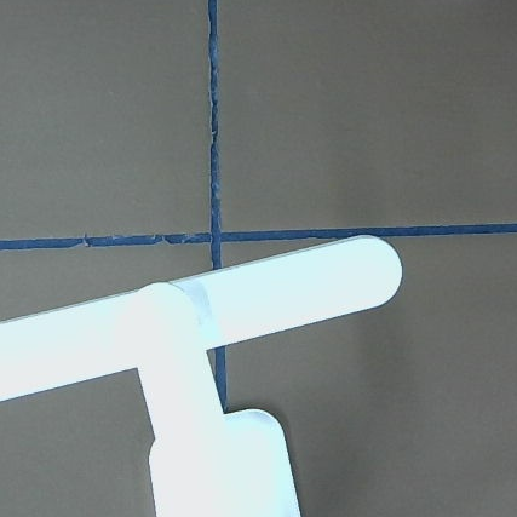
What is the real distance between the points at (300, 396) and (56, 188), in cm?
31.9
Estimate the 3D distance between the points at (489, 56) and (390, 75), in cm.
11.6
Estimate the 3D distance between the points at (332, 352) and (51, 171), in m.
0.335
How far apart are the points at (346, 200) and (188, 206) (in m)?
0.162
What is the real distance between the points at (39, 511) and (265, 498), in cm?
19.8
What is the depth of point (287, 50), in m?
0.928
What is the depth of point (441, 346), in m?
0.802
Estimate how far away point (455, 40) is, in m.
0.943
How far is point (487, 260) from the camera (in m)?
0.841
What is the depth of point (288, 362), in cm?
78.5
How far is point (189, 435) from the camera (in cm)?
42.9
